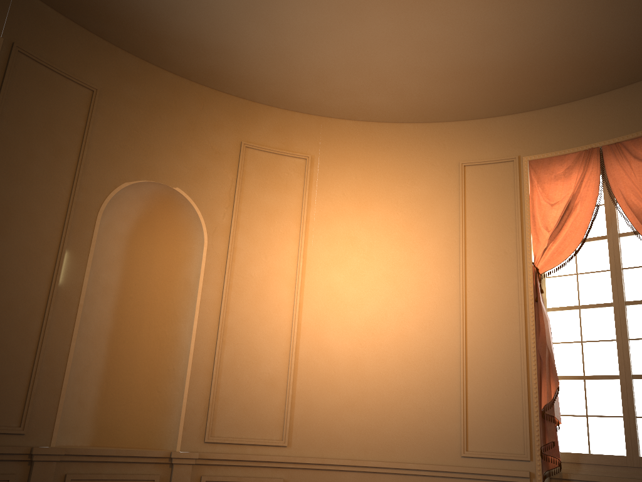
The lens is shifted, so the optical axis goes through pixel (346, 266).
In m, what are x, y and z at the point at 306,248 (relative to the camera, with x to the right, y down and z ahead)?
(-0.39, -0.17, 5.38)

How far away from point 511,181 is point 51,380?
4322 mm

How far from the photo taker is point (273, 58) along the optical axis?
16.3 feet

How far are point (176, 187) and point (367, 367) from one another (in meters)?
2.38

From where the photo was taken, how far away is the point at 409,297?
17.4 feet

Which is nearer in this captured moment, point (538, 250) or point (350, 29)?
point (350, 29)

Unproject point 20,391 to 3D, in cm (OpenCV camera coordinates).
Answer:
(-231, 88, 393)

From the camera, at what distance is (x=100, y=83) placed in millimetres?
4757

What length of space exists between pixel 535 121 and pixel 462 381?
2.64m

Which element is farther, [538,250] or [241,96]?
[241,96]

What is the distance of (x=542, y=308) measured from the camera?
484 centimetres

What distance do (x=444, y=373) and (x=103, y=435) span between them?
2.99 meters

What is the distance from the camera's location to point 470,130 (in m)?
5.69

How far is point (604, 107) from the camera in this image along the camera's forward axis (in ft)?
16.9

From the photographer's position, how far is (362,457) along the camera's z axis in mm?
4882

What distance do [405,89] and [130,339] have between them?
3432 mm

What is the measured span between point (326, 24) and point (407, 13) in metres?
0.67

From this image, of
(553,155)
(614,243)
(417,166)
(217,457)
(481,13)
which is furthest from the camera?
(417,166)

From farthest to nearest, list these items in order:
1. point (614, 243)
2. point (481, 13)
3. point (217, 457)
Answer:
1. point (614, 243)
2. point (217, 457)
3. point (481, 13)

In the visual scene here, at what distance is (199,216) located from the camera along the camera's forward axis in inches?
200

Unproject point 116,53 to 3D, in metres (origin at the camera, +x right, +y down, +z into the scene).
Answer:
(-2.03, -1.88, 4.91)

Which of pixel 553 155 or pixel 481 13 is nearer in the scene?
pixel 481 13

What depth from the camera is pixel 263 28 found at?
15.1 ft
